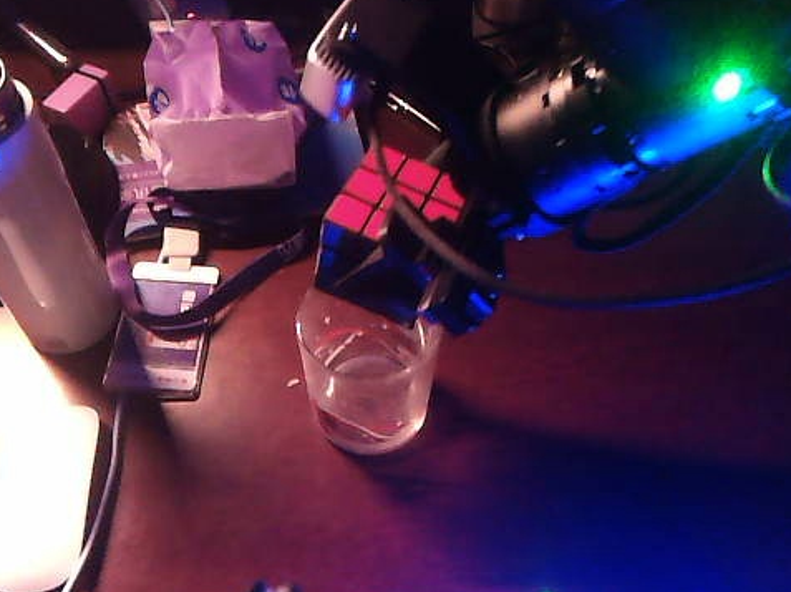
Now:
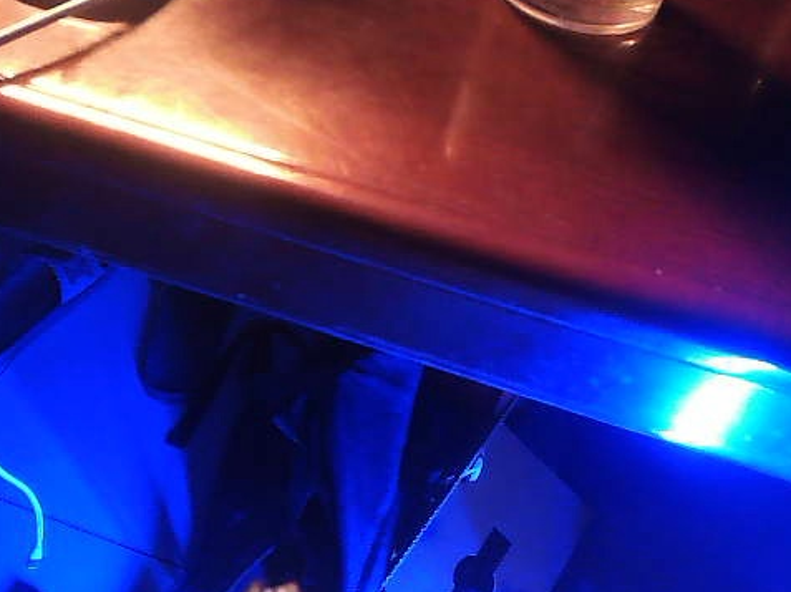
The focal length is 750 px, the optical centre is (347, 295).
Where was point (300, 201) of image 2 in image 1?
out of view
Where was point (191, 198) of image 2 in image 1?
out of view
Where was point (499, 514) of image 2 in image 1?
hidden
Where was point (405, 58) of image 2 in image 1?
[277, 533]
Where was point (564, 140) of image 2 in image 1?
[394, 571]
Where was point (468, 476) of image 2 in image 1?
hidden
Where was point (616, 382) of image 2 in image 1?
out of view
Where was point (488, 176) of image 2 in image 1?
out of view
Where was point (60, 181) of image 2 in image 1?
out of view
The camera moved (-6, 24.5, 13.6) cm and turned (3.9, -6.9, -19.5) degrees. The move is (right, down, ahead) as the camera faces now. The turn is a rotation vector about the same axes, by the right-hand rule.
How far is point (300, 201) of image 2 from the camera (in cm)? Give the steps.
Match in image 1: out of view, so can't triangulate
Depth by eye ~ 24.0 cm
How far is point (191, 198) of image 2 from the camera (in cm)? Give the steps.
Match in image 1: out of view, so can't triangulate
Depth by eye ~ 24.9 cm
